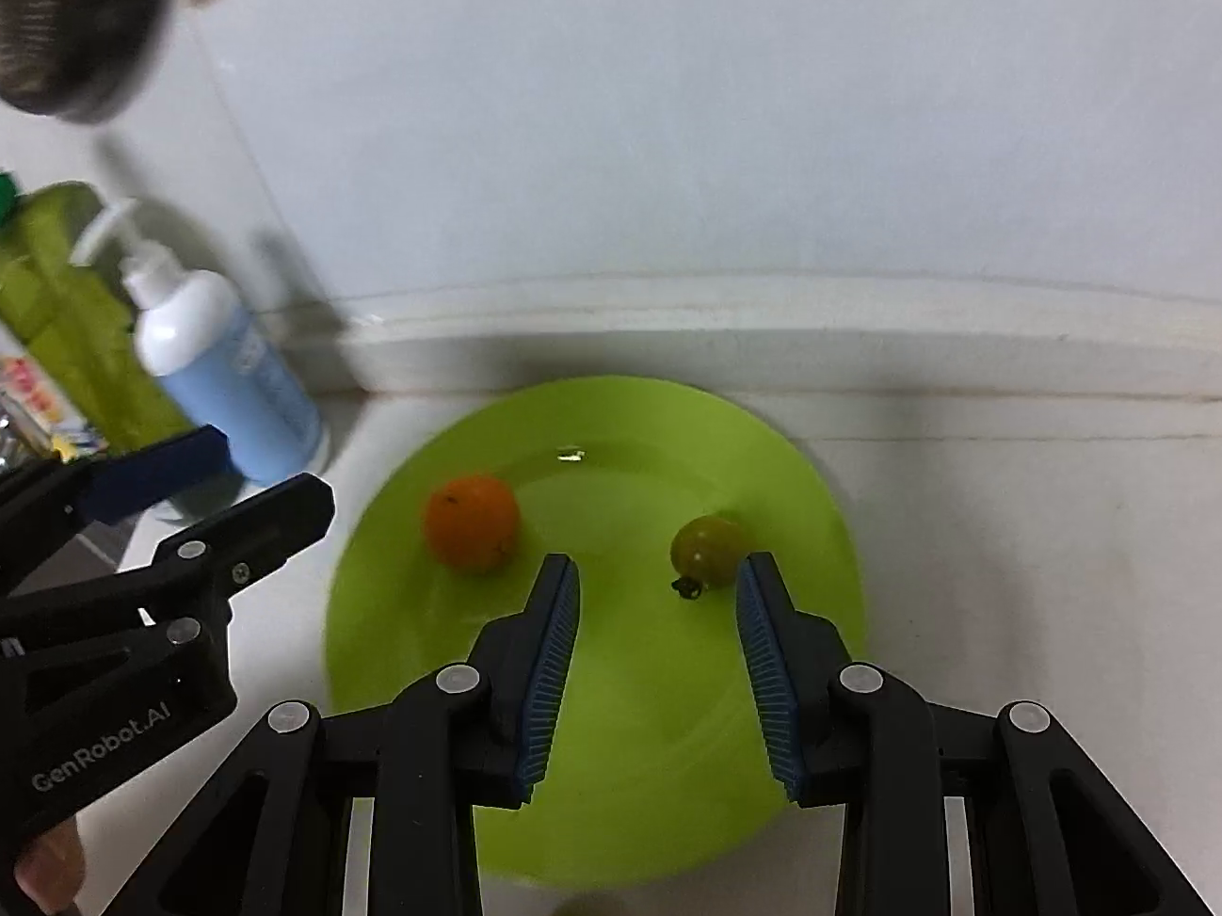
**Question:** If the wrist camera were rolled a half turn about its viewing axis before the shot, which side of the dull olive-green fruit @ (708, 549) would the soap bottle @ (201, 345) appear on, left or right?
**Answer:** Right.

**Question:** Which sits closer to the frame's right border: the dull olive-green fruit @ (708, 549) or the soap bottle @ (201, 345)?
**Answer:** The dull olive-green fruit.

